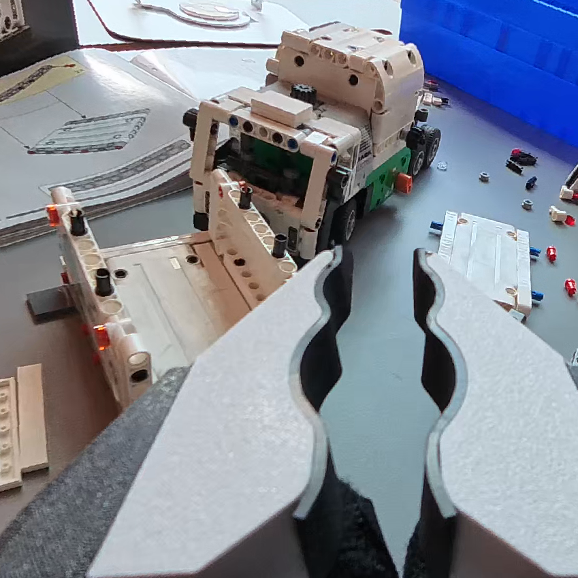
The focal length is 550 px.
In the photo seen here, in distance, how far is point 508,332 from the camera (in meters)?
0.099

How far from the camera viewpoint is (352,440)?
214 mm

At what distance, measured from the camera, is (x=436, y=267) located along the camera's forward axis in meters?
0.123

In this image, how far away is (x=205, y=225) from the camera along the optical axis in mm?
301

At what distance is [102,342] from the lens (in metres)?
0.191

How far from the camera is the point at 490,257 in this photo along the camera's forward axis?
0.313m

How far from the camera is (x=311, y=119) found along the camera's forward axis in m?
0.271

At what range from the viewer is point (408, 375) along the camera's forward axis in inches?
9.57
